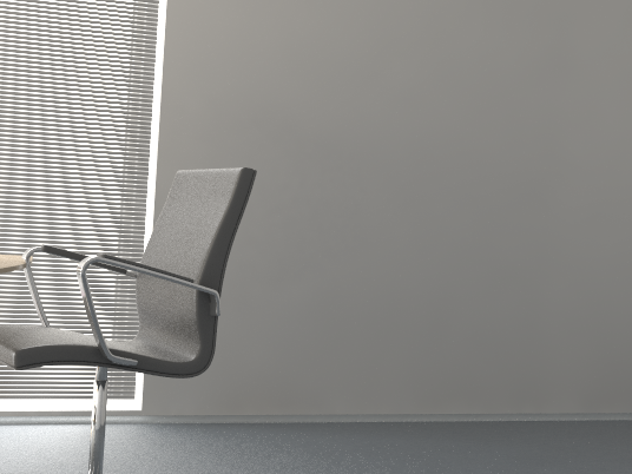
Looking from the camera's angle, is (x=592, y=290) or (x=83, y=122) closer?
(x=83, y=122)

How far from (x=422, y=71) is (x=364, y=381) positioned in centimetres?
148

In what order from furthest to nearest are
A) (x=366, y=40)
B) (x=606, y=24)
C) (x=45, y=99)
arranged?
(x=606, y=24) → (x=366, y=40) → (x=45, y=99)

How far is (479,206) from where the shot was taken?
5010mm

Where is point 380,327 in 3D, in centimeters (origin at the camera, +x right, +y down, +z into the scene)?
(30, 42, 488)

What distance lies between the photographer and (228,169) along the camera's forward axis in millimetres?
3069

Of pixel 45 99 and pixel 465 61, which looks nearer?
pixel 45 99

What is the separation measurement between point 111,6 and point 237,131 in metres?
0.77

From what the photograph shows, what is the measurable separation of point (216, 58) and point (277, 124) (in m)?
0.40

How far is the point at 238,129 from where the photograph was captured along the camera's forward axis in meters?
4.67

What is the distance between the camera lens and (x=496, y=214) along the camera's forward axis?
198 inches

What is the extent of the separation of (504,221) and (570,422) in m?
1.04

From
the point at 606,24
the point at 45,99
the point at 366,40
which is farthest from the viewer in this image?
the point at 606,24

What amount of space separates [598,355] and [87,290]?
3230 mm

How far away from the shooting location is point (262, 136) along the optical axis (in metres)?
4.70

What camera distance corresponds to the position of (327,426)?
4702 mm

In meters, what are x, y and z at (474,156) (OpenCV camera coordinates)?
(0.76, -0.39, 5.00)

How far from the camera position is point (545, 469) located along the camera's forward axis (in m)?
4.03

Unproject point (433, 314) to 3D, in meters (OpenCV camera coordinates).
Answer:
(0.56, 0.37, 4.96)

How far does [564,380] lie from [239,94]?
213 centimetres

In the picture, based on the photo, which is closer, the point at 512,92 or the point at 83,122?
the point at 83,122

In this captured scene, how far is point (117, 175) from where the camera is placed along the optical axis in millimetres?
4596

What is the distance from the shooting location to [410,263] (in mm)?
4919
